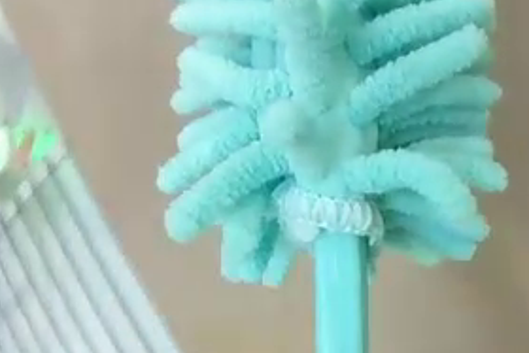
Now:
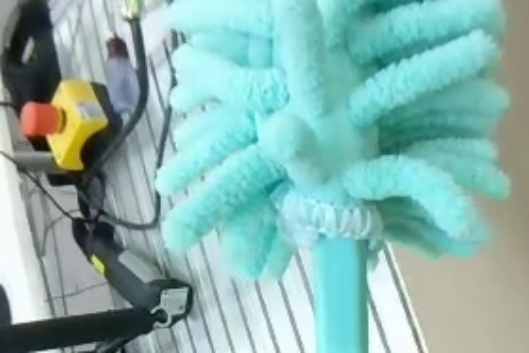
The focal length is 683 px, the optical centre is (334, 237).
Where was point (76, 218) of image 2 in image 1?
out of view
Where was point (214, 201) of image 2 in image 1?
moved
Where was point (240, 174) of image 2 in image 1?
moved
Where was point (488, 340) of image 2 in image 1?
out of view
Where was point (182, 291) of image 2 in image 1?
out of view
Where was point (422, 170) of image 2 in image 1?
moved
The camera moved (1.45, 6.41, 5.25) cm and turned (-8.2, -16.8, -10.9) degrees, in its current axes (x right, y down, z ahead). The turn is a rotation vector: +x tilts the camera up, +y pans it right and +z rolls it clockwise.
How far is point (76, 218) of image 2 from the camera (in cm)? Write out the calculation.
In image 1: out of view, so can't triangulate
Estimated depth: about 80.3 cm
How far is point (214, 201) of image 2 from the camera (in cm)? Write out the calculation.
In image 1: it moved, so can't triangulate
Estimated depth: about 12.1 cm
